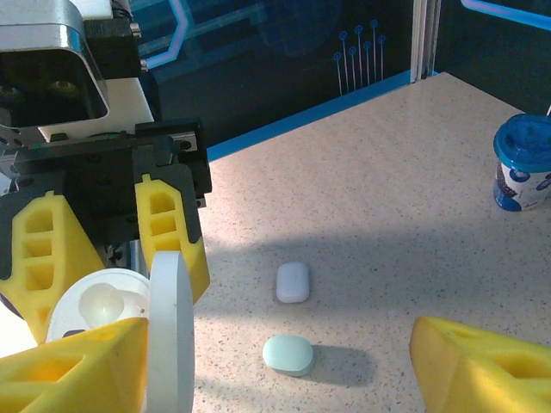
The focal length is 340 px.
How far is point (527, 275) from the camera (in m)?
0.407
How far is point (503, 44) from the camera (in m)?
0.611
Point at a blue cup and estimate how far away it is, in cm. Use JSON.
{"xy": [523, 163], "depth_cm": 40.6}
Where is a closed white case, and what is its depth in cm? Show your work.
Pixel: (293, 281)
Opposite edges: (293, 261), (293, 303)
Apparent size = 303 - 261 = 42 px
Real size ≈ 5.7 cm
Depth = focal length · real size / apparent size = 340 · 5.7 / 42 = 46.1 cm
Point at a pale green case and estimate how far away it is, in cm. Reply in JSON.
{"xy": [288, 354], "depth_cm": 38.1}
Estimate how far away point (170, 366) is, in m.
0.082
